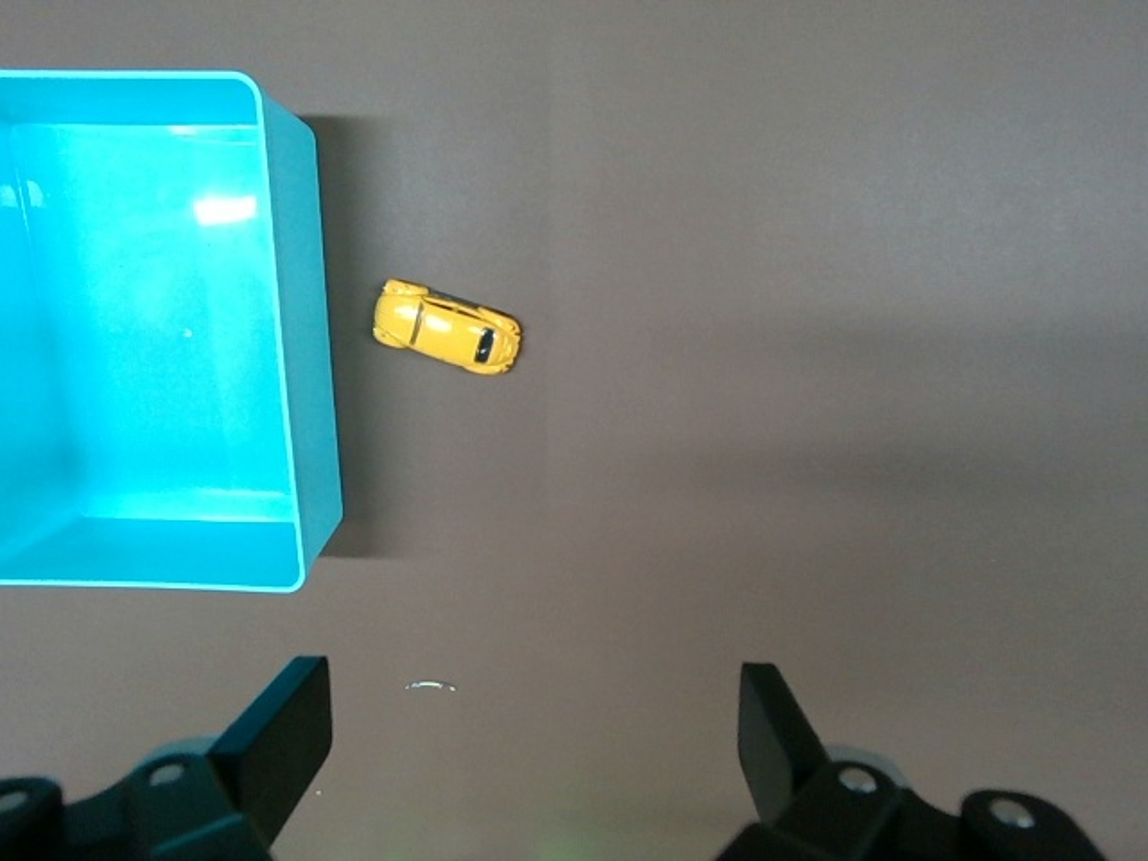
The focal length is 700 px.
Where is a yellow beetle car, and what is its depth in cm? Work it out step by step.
Position in the image: (449, 330)
Opposite edges: (375, 306), (518, 352)
Apparent size = sqrt((518 - 375)^2 + (352 - 306)^2) = 150 px
Physical size: about 10.7 cm
Depth = focal length * physical size / apparent size = 700 * 10.7 / 150 = 49.9 cm
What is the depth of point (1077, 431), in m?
0.525
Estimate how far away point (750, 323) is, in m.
0.512
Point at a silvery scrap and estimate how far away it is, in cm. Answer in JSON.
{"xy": [427, 686], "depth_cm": 59.5}
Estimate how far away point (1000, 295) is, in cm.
50.1
